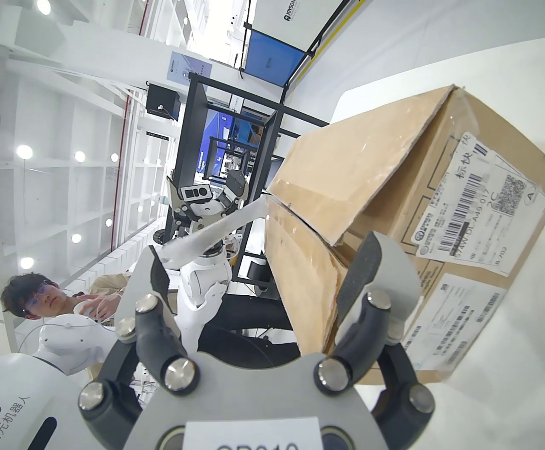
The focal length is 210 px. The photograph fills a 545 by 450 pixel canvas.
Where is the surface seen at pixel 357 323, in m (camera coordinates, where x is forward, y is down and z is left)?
(0.068, 0.033, -0.032)

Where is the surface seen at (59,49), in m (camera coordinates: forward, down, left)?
(2.757, -2.713, 3.123)

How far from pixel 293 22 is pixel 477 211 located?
3.54m

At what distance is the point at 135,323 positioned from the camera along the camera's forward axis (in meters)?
0.07

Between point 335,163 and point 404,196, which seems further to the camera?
point 335,163

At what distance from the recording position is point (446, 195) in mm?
128

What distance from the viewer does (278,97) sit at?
3549 millimetres

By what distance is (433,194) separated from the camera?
12.7 cm

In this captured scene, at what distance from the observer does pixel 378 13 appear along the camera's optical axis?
60.36 inches

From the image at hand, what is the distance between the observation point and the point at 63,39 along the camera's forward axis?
8.902 ft

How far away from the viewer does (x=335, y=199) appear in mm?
157

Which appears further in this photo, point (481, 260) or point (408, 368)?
point (481, 260)

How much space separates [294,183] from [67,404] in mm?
520

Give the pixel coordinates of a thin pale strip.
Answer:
(212, 233)

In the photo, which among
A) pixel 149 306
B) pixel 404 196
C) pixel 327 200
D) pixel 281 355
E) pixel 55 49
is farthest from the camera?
pixel 55 49

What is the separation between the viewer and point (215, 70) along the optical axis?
3167 millimetres

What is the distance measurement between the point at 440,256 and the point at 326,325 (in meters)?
0.10

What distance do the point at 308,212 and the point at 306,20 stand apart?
344.4 centimetres
